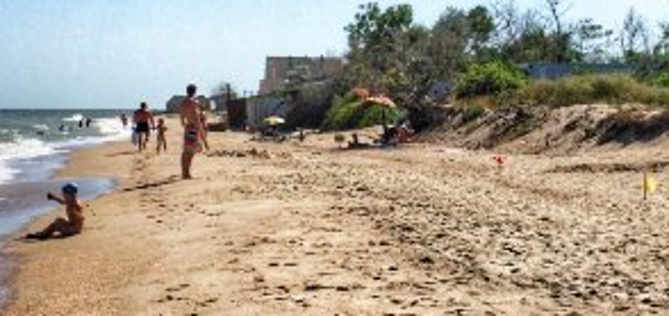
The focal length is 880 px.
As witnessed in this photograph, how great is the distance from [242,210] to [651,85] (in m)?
21.5

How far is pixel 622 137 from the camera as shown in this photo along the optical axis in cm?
2269

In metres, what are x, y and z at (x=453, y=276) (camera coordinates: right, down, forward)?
(1.09, 1.07, 7.89)

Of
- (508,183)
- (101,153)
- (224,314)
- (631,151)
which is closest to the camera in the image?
(224,314)

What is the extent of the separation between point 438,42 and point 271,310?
42.6 meters

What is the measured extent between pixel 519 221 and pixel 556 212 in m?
1.27

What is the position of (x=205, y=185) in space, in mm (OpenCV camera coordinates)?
(-2474, 532, 17468)

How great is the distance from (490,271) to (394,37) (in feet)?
156

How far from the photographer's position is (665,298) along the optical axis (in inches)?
270

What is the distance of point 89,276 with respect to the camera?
9725 millimetres

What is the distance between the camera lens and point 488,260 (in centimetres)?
851

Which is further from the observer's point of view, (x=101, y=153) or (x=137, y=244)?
(x=101, y=153)

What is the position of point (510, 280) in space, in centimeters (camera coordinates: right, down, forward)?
(156, 108, 765)

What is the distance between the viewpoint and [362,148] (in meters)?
29.0

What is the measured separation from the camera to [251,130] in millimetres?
44437

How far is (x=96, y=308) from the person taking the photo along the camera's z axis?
26.2ft

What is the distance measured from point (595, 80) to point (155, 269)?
905 inches

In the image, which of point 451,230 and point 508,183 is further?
point 508,183

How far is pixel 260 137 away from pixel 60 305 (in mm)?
30807

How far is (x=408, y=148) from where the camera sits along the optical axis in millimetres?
28270

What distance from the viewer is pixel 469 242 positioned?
948cm

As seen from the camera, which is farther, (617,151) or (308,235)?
(617,151)

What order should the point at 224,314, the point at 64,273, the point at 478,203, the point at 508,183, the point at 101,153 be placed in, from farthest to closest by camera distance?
the point at 101,153 > the point at 508,183 > the point at 478,203 > the point at 64,273 > the point at 224,314
